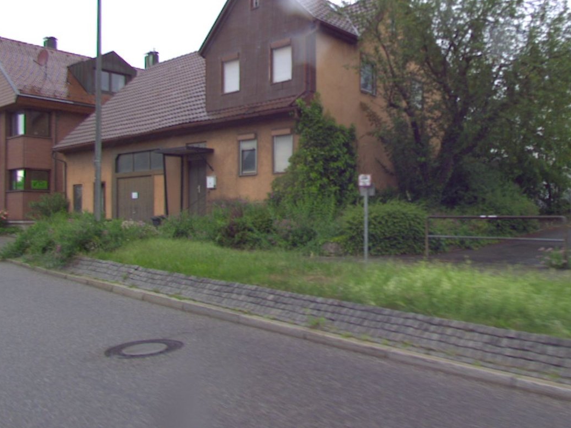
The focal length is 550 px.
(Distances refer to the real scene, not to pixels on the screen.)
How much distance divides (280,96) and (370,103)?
322 cm

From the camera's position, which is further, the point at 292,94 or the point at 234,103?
the point at 234,103

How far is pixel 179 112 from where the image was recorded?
2111 cm

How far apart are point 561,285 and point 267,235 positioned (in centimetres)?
1068

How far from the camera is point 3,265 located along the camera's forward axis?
1566 centimetres

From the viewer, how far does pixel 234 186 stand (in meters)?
18.2

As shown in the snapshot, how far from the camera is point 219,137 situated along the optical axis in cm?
1876

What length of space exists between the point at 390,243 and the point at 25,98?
23320 millimetres

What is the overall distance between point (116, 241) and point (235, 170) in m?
5.71

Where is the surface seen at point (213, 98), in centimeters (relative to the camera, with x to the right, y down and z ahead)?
(-238, -381, 1885)

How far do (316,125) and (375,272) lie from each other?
26.2 feet

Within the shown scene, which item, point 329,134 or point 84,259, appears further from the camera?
point 329,134

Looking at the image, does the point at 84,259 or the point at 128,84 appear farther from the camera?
the point at 128,84

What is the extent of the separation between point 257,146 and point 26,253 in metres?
7.02

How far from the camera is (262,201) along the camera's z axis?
56.6 feet

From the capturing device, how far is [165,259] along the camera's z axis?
10.7 m

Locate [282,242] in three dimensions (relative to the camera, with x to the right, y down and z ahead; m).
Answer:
(-0.04, 0.71, 14.31)

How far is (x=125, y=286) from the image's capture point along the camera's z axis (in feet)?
33.0

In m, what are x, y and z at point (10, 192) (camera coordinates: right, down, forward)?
(-14.48, -1.12, 31.47)

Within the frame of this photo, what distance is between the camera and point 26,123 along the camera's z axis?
3032cm

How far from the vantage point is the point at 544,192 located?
22267 mm

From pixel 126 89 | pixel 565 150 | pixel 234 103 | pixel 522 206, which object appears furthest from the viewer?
pixel 126 89

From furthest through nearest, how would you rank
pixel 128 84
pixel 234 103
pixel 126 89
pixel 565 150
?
pixel 128 84, pixel 126 89, pixel 565 150, pixel 234 103
